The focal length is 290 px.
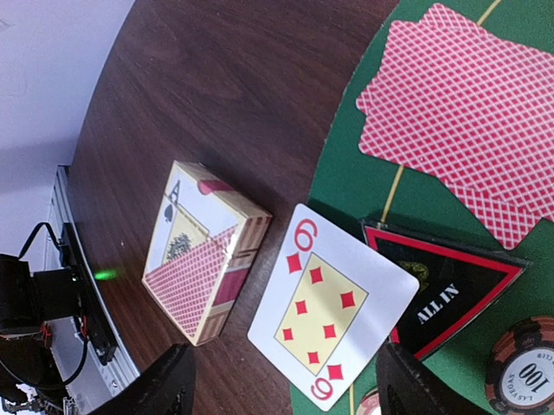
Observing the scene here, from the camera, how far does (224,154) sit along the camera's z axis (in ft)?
0.545

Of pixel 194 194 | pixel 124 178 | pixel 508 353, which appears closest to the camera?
pixel 508 353

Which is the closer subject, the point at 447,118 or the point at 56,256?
the point at 447,118

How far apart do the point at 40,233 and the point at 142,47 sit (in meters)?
0.449

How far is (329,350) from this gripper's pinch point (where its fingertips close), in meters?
0.036

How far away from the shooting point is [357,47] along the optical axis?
0.120 meters

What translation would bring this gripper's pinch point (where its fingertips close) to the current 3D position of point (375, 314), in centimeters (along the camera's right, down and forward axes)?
(3.5, -1.2, 1.3)

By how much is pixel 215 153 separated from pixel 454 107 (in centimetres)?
13.0

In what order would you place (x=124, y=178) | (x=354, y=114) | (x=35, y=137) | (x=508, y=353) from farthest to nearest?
1. (x=35, y=137)
2. (x=124, y=178)
3. (x=354, y=114)
4. (x=508, y=353)

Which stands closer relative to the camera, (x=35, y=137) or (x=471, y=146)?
(x=471, y=146)

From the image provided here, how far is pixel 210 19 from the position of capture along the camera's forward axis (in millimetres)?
177

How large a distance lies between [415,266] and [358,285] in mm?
24

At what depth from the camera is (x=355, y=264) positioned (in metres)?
0.110

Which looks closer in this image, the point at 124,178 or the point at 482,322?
the point at 482,322

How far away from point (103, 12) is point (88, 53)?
2.34 inches

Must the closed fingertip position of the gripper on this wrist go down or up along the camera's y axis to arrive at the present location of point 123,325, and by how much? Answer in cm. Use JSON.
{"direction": "down", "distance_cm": 6.9}

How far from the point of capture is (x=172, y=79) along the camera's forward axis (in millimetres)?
199

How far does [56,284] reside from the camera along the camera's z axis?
0.275 m

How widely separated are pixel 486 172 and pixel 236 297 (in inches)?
5.52

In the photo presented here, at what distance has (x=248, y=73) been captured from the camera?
6.14 inches

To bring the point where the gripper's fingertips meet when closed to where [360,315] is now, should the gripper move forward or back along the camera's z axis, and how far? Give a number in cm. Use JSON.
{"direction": "forward", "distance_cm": 1.8}

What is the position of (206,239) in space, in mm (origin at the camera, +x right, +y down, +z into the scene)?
(-38, 17, 145)

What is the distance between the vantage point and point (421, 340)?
94mm

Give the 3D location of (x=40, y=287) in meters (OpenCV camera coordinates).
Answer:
(-0.287, 0.098, 0.258)

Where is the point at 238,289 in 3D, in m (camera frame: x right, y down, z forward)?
(-0.024, 0.047, 0.158)

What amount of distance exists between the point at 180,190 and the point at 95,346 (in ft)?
0.940

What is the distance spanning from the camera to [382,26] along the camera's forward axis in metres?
0.110
